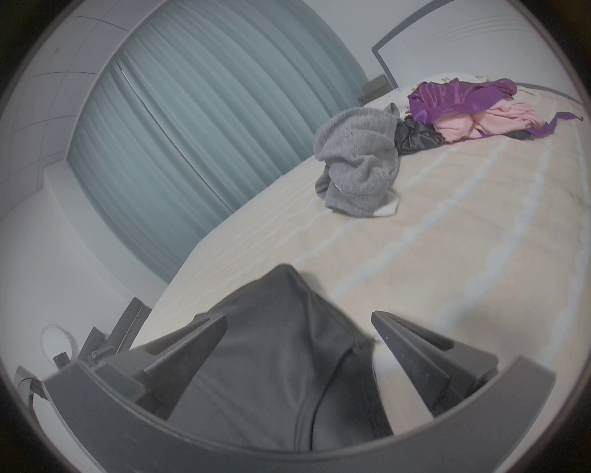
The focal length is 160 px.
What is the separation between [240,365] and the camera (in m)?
0.122

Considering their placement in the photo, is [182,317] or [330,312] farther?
[182,317]

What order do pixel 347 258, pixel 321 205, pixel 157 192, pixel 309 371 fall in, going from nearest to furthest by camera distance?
1. pixel 309 371
2. pixel 347 258
3. pixel 321 205
4. pixel 157 192

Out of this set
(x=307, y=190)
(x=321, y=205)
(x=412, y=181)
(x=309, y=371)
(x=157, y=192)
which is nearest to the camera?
(x=309, y=371)

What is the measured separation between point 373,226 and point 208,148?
1472mm

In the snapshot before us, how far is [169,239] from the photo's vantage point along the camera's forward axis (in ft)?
5.190

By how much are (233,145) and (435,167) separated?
1.387 metres

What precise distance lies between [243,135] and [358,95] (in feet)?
3.476

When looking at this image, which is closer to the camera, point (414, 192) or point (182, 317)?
point (414, 192)

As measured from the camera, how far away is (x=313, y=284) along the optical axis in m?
0.170

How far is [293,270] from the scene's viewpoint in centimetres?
15.8

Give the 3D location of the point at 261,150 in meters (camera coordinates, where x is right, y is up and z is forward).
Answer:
(-0.281, 0.708, 1.212)

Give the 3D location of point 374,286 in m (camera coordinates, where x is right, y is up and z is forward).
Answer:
(0.068, -0.043, 0.125)

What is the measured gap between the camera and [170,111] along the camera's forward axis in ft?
3.029

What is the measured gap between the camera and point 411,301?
0.097 m

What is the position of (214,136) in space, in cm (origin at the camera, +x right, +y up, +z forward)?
(-67.2, 82.9, 110.9)

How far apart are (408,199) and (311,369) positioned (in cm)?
20.7

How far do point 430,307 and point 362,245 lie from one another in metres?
0.094

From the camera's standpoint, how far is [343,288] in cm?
14.3

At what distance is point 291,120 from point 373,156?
4.090ft

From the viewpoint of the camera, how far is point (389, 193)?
0.183 m

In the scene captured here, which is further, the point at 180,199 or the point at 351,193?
the point at 180,199

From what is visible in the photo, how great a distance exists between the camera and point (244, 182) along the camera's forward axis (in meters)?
1.330
